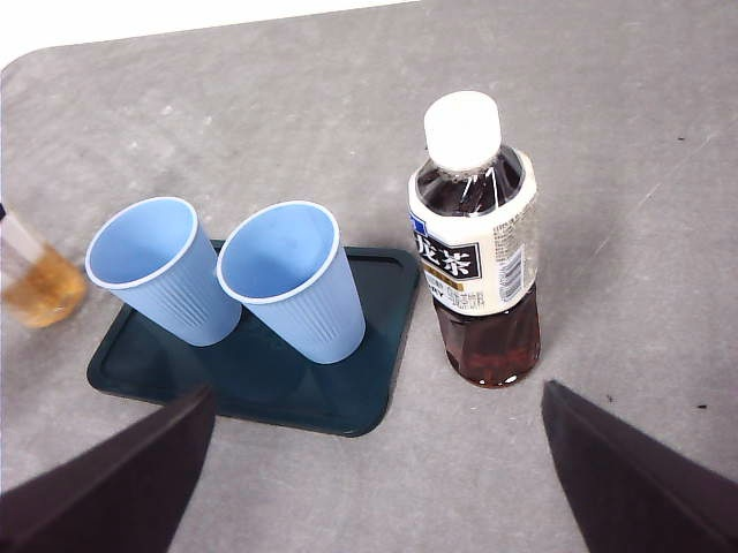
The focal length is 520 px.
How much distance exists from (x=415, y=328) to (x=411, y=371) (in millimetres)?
36

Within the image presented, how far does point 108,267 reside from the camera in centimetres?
37.3

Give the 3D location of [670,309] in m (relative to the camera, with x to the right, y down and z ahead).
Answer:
(0.202, 0.024, 0.361)

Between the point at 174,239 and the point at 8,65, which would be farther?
the point at 8,65

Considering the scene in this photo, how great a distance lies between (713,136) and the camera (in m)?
0.438

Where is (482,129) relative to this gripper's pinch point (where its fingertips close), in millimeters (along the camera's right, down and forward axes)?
(42, -89, 91)

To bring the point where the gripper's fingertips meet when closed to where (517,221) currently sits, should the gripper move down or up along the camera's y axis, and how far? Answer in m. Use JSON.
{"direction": "up", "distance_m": 0.053}

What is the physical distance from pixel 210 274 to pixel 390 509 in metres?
0.206

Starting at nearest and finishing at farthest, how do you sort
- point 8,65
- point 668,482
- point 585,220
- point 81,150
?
1. point 668,482
2. point 585,220
3. point 81,150
4. point 8,65

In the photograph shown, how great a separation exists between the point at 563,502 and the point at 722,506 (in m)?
0.265

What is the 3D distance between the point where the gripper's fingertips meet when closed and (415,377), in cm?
25.9

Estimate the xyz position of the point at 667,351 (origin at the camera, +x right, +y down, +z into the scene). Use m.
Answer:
(0.190, 0.051, 0.344)

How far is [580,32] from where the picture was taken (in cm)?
56.3

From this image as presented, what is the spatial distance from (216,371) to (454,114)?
0.293 metres

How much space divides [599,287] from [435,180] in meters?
0.209

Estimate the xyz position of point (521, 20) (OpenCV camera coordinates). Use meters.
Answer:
(0.166, -0.294, 0.602)

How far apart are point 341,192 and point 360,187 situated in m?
0.019

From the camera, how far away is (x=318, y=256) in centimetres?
38.1

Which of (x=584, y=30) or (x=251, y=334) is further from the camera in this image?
(x=584, y=30)

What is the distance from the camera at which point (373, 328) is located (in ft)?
1.322

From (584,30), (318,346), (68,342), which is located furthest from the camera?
(584,30)

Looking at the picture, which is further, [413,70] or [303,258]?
[413,70]

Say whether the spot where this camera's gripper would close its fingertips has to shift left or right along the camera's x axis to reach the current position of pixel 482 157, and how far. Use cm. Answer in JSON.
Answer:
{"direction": "right", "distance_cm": 4.2}

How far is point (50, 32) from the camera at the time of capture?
86.0 cm

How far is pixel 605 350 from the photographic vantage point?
355 millimetres

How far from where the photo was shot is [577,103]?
50.1cm

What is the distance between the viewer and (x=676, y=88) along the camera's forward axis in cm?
48.0
